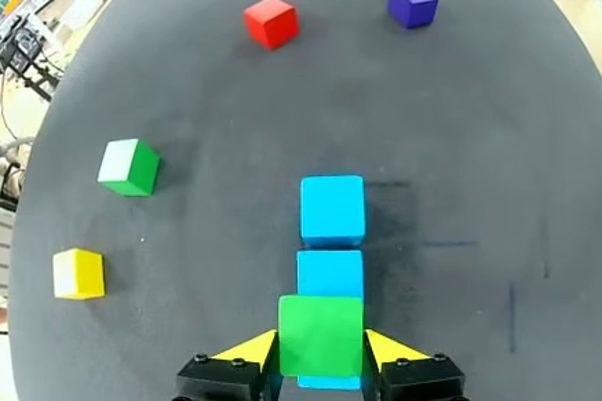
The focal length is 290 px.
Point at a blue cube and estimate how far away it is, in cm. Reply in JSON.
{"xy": [332, 200], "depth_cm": 13.7}
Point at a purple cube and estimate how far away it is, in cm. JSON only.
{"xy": [412, 3], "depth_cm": 17.2}
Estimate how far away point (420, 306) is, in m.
0.15
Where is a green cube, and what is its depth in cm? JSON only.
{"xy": [320, 328], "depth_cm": 9.4}
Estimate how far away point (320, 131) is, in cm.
17.7
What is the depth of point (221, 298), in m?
0.16
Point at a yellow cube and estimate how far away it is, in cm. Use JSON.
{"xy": [81, 273], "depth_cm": 13.7}
